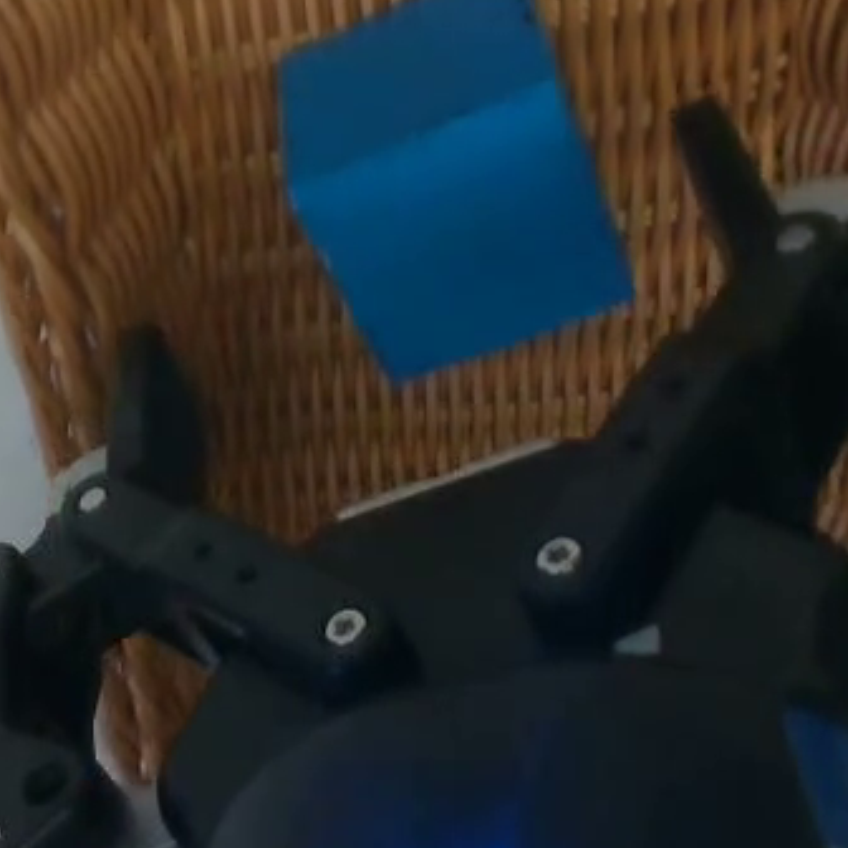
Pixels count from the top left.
Not the length, the width: how wide is the blue block?
Maybe 4.9 centimetres.
How far back from the lens is the blue block?
Somewhere near 26.2 centimetres.
